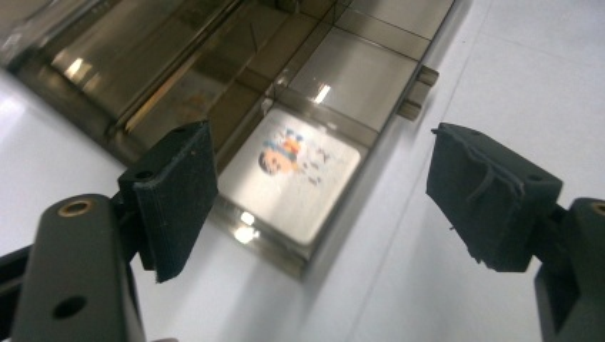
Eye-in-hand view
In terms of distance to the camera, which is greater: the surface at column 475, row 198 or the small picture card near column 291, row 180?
The small picture card near column 291, row 180

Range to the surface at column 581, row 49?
198 millimeters

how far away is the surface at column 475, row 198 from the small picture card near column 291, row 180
97 millimeters

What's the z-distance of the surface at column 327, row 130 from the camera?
178 millimeters

